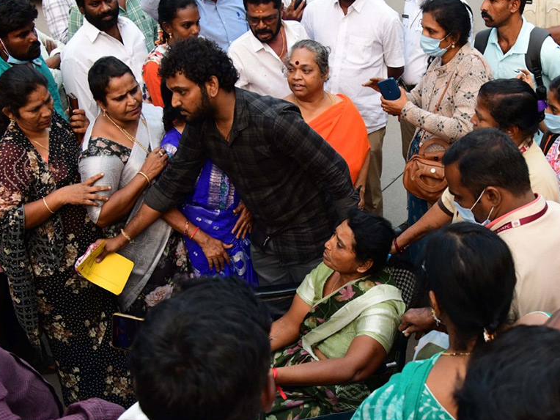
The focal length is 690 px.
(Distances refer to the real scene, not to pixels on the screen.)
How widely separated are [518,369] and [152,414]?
0.68 metres

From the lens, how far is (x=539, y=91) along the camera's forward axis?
3716 millimetres

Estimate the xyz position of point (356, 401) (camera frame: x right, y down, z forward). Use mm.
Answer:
(294, 733, 2642)

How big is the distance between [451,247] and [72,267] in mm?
1970

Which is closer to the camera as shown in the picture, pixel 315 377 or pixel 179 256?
pixel 315 377

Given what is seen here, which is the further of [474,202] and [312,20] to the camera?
[312,20]

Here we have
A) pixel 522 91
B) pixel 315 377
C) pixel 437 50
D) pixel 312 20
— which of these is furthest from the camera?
pixel 312 20

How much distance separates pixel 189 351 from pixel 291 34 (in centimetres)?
347

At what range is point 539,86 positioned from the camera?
393cm

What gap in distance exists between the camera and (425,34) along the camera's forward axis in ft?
12.4

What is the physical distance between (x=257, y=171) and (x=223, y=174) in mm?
248

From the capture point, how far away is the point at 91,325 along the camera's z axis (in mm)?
3385

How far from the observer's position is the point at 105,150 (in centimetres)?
325

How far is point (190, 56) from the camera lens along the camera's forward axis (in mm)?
3008

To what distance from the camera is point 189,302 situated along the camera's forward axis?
1442 mm

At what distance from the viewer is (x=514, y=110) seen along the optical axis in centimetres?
300

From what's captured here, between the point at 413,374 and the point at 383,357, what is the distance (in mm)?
690

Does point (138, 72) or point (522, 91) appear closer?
point (522, 91)

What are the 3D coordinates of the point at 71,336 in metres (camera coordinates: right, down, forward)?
(-1.00, 0.61, 3.36)

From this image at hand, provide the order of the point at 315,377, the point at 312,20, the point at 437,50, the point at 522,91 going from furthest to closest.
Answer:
1. the point at 312,20
2. the point at 437,50
3. the point at 522,91
4. the point at 315,377

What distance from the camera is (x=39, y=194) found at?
3137mm

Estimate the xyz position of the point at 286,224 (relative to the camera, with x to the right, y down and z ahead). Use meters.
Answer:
(0.03, 0.07, 3.36)

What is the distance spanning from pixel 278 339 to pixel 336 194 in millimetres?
741
